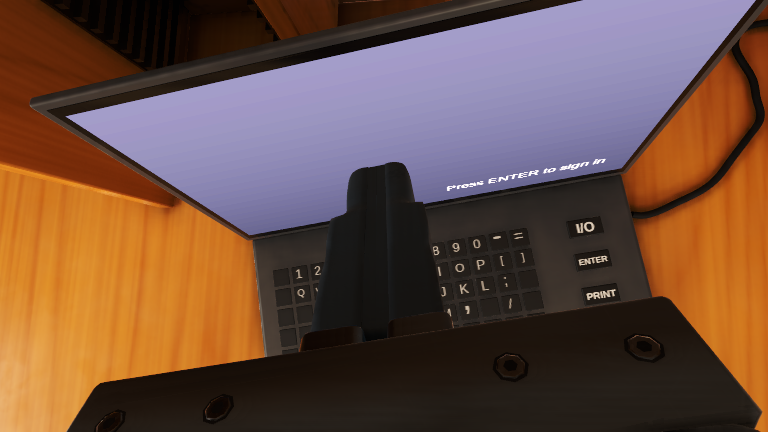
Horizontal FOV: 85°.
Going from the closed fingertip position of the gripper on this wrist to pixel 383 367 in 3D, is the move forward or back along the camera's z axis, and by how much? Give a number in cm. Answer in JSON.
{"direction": "back", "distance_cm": 9.0}

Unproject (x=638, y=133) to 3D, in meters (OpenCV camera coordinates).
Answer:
(0.183, -0.059, 0.305)

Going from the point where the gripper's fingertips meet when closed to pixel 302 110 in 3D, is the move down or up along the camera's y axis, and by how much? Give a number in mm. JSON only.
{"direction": "up", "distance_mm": 51}

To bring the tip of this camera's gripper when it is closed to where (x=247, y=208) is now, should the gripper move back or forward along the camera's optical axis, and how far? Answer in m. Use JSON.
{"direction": "forward", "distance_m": 0.187}

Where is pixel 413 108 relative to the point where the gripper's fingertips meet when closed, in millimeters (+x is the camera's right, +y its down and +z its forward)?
(16, -55, 89)

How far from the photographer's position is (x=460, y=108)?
248mm

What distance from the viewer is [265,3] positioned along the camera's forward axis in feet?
0.975

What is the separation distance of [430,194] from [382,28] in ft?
0.626

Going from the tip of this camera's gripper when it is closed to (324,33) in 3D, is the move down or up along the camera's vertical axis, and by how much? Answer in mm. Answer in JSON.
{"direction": "up", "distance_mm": 75}

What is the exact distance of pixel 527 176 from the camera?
0.351 meters

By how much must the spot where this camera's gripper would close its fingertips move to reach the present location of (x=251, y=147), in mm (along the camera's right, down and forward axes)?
(-81, -36, 105)

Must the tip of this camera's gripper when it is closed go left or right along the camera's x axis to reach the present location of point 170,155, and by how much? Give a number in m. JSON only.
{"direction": "left", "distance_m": 0.129}

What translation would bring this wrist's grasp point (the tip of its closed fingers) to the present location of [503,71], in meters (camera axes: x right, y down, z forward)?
(0.062, -0.069, 0.068)

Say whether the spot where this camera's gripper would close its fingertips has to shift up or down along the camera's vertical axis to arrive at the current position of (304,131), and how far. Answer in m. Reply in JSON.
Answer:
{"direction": "up", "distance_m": 0.044}

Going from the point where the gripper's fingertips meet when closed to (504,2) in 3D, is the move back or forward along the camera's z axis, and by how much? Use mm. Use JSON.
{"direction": "forward", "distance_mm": 27}

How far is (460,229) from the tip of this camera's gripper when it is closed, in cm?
25.2

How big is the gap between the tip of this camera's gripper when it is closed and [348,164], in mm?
146

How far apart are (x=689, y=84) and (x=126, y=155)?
0.339 metres

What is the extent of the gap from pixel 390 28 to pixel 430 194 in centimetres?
19.0

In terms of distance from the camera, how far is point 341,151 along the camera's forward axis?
10.89 inches
